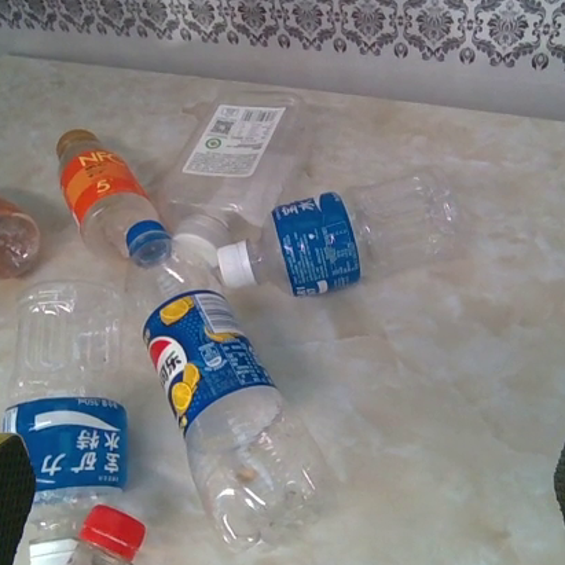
[INFO] the blue-labelled bottle at (327, 242) grip opening (inches): 2.4
[INFO] physical length of the glossy red cap at (114, 531) (inches): 1.2
[INFO] the blue-labelled bottle at (327, 242) long side (inches): 6.2
[INFO] depth to the orange-label bottle at (95, 175) (inches): 16.2
[INFO] camera range to the glossy red cap at (114, 531) (inches): 10.1
